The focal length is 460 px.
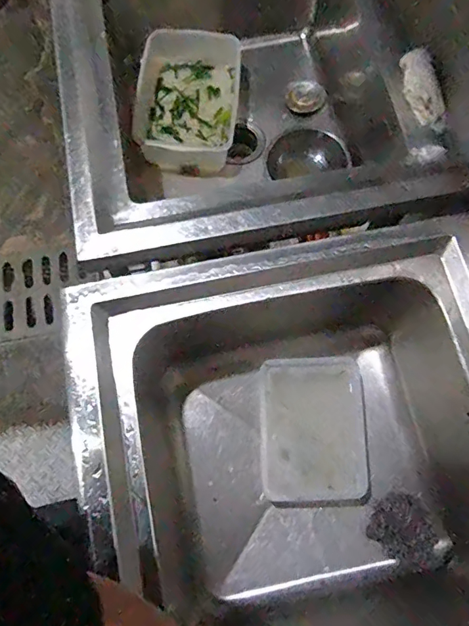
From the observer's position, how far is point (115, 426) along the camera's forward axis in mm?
584

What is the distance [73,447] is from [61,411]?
4.7cm

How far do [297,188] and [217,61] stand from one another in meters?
0.484

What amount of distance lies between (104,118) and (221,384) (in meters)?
0.474

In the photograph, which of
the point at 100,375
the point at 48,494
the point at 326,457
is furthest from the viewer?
the point at 326,457

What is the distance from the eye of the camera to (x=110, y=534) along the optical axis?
1.796ft

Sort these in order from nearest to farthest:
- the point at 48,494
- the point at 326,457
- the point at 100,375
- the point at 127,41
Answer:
the point at 48,494
the point at 100,375
the point at 326,457
the point at 127,41

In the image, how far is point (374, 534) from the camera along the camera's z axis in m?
0.756

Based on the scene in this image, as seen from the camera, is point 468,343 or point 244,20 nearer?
point 468,343

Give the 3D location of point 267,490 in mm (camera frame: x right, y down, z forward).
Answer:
(54, 295, 755)

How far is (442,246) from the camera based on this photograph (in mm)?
664

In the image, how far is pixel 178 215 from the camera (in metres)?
0.616

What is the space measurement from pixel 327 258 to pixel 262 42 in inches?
22.03

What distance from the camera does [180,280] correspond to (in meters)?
0.629

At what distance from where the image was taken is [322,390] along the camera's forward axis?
781 mm

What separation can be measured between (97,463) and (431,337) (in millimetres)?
557

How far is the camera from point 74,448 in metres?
0.564

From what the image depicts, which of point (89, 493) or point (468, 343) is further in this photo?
point (468, 343)

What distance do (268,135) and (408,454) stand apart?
0.655 metres

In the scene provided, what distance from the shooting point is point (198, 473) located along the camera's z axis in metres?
0.800

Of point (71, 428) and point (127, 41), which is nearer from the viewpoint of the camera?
point (71, 428)

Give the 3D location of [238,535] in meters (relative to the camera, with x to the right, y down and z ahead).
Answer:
(0.007, 0.376, 0.770)

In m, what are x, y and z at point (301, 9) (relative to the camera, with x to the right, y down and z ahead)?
(0.132, -0.601, 0.904)
